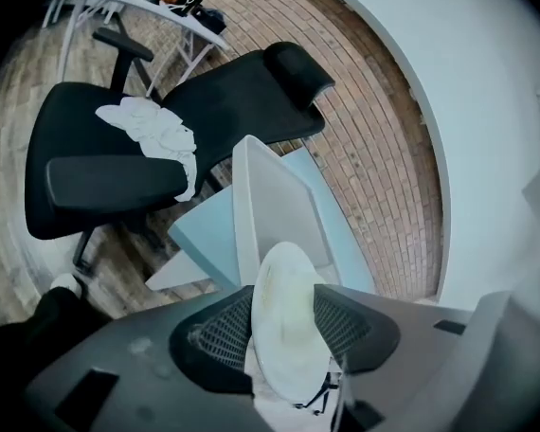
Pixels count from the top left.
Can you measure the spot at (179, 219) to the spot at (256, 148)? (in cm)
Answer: 16.3
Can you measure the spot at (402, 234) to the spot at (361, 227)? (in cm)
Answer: 34.7
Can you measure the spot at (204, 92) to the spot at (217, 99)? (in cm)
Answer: 8.2
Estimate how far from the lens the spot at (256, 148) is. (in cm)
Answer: 21.9
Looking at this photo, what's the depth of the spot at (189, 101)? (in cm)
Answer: 45.4
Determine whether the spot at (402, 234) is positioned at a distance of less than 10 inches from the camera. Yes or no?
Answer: no
